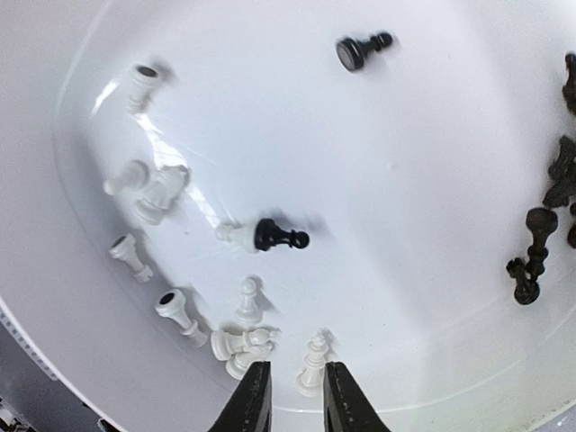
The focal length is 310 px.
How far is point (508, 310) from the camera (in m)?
0.15
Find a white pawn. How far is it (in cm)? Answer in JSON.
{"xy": [309, 382], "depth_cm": 18.1}
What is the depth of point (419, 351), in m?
0.17
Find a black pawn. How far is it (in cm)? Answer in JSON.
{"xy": [268, 236], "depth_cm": 13.8}
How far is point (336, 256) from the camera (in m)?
0.15
